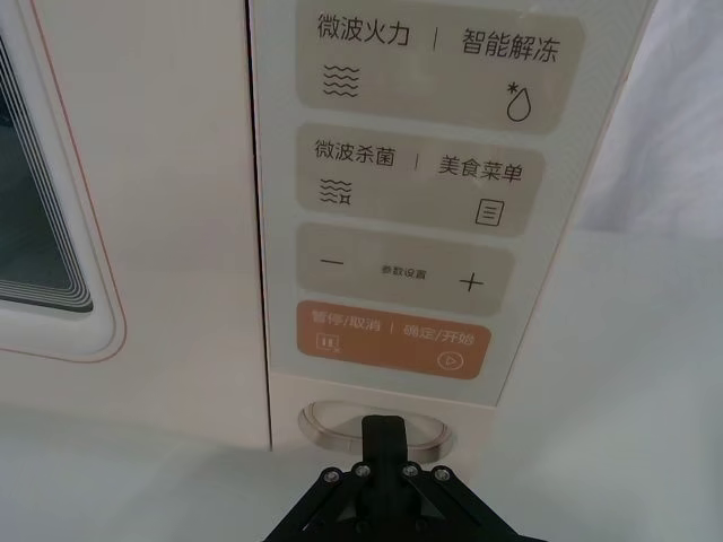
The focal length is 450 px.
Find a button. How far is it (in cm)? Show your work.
Location: (345, 262)
Opposite edges: (298, 255), (507, 285)
Size in the image = sqrt((507 - 298)^2 + (285 - 255)^2) = 211 px
True size ≈ 6.2 cm
Distance from the camera = focal length * true size / size in the image = 450 * 6.2 / 211 = 13.2 cm
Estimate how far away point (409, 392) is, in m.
0.152
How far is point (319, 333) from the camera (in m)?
0.145
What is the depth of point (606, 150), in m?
0.431
